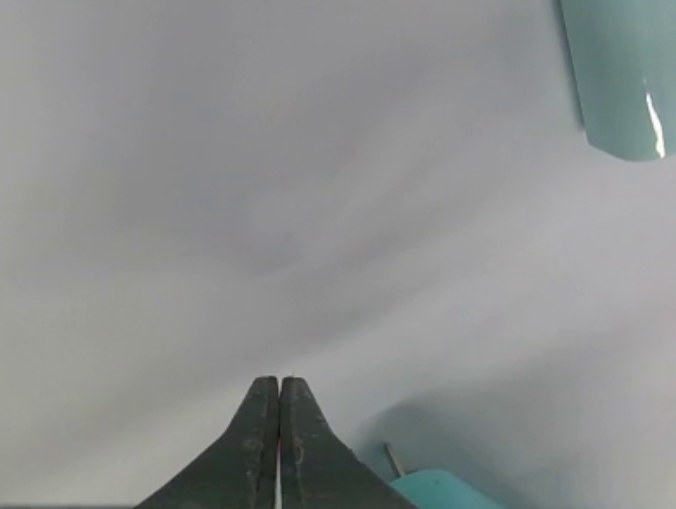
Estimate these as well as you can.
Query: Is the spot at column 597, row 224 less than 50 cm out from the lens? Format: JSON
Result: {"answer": true}
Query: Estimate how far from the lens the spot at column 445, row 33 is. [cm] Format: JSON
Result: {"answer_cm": 15.5}
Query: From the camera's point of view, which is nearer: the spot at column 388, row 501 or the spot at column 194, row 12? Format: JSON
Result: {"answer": "spot at column 388, row 501"}
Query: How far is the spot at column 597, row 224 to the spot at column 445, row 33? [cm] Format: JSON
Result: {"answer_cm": 7.1}
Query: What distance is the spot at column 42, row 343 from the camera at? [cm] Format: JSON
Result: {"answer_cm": 15.7}
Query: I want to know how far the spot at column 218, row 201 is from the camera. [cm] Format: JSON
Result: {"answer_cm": 15.6}
